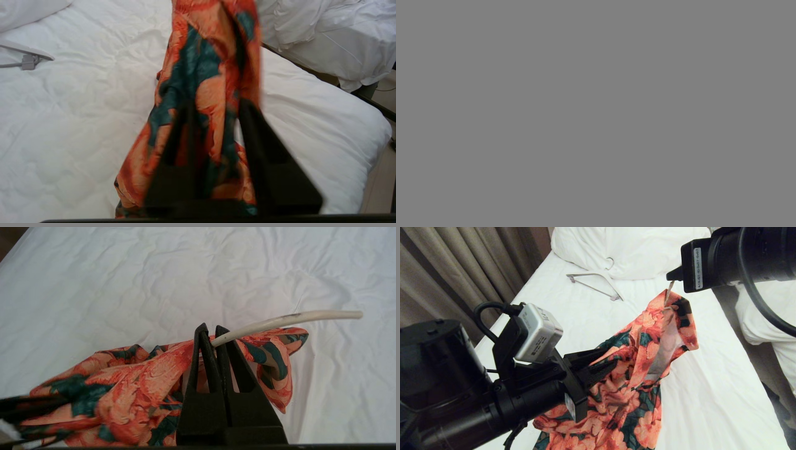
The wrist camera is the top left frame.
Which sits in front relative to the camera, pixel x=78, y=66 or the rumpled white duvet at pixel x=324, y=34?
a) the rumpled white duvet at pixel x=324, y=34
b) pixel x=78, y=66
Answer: b) pixel x=78, y=66
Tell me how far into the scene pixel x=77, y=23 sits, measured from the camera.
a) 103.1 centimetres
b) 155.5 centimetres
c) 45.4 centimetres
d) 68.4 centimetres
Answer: d) 68.4 centimetres
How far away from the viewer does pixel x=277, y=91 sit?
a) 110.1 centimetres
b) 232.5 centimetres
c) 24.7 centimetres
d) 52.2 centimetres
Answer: d) 52.2 centimetres
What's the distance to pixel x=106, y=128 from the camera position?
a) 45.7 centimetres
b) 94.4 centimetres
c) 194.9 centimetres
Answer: a) 45.7 centimetres
